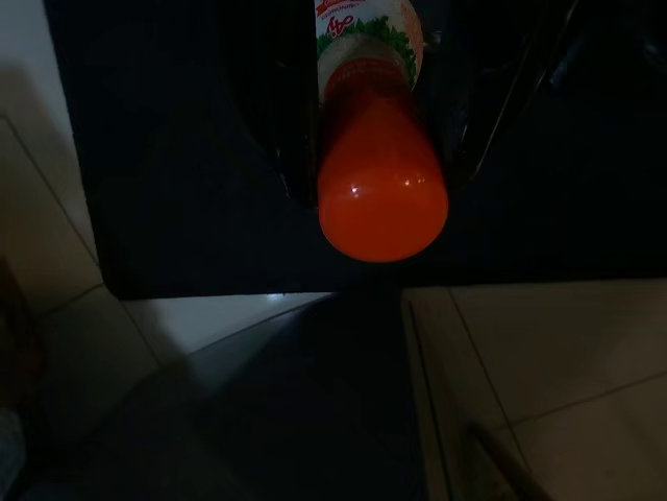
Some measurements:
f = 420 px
need width of the orange cap
(Unit: millimetres) A rough figure will do.
22
Quick one: depth of the orange cap? (Unit: millimetres) A rough figure will do.
71
